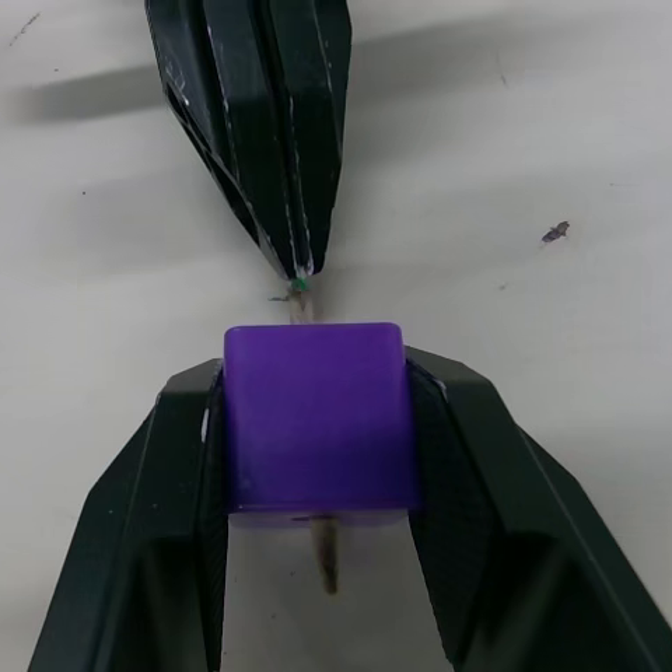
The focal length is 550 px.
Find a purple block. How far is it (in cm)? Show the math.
Position in the image: (315, 415)
Opposite edges: (315, 325), (325, 514)
Size in pixels = √((325 − 315)² + (514 − 325)²) = 189 px
True size ≈ 2.8 cm
Depth = focal length × true size / size in pixels = 550 × 2.8 / 189 = 8.1 cm
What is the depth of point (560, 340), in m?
0.113
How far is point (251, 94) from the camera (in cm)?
8.9
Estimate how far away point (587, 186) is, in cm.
12.6
